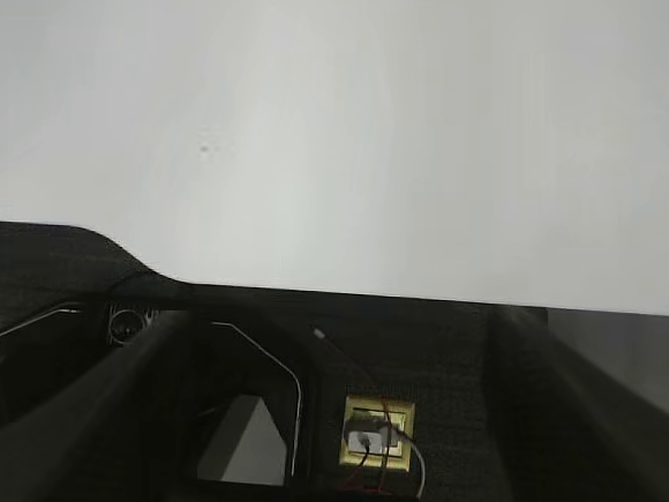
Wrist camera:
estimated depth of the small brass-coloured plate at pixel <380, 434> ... 93.6 cm
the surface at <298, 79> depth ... 28.6 cm
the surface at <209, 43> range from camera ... 28.7 cm
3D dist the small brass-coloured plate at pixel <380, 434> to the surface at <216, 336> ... 31.1 cm
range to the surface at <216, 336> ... 92.0 cm
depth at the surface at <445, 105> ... 28.5 cm
